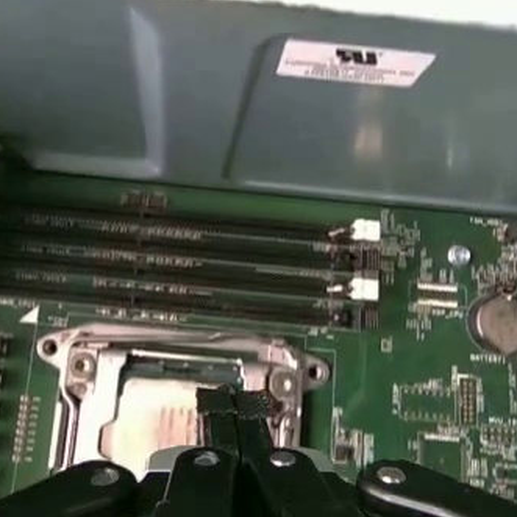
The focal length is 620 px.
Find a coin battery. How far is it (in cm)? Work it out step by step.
Position in the image: (502, 322)
Edges: (489, 348), (514, 297)
Span in the image = sqrt((514 - 489)**2 + (348 - 297)**2) = 57 px
True span ~ 2.1 cm
Distance from the camera = focal length * true span / span in the image = 620 * 2.1 / 57 = 22.8 cm
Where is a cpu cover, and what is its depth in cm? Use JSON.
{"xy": [78, 363], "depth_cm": 21.3}
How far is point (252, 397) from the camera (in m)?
0.150
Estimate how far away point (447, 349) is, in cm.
22.2
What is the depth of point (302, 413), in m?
0.215
